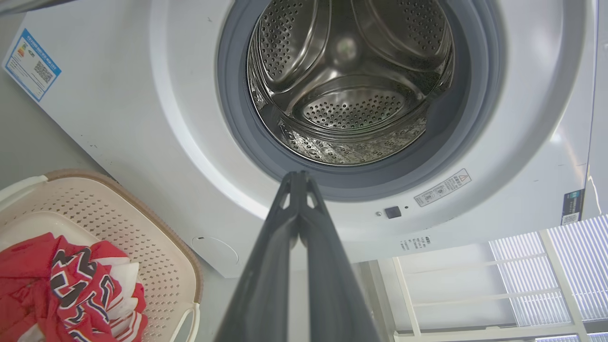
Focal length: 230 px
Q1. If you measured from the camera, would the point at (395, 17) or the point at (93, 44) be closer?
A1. point at (93, 44)

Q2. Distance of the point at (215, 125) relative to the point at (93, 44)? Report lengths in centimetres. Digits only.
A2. 18.3

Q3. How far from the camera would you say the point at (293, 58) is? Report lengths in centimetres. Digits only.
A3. 64.5

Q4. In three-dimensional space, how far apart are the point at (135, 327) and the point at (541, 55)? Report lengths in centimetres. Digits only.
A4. 67.5

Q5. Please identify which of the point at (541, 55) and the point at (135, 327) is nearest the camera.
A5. point at (541, 55)

